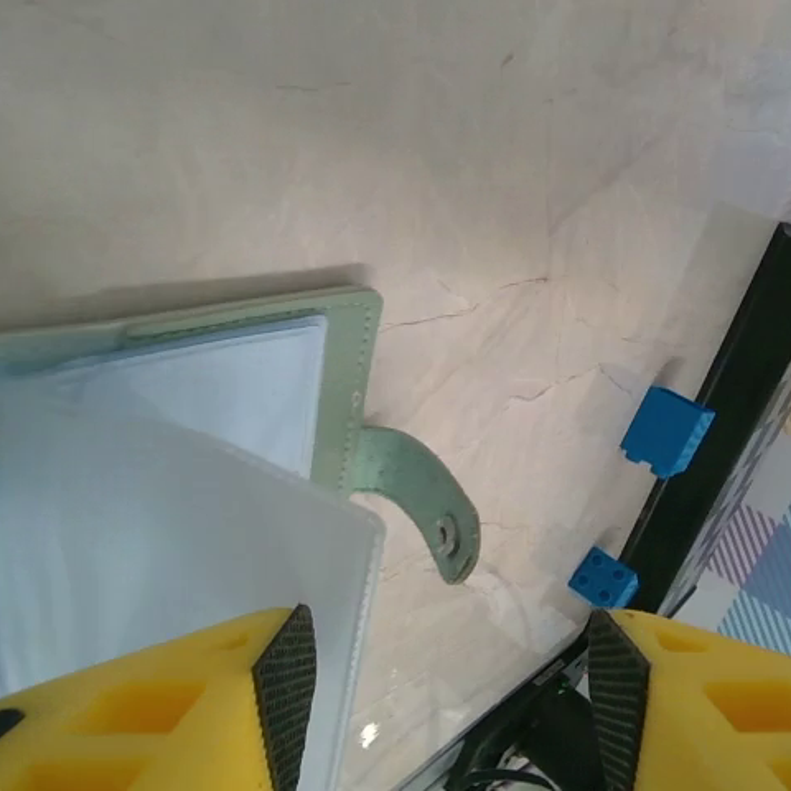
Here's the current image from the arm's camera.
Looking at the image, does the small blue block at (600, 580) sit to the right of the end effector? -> Yes
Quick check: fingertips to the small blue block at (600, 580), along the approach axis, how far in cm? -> Roughly 25.4cm.
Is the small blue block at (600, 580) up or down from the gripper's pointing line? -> Down.
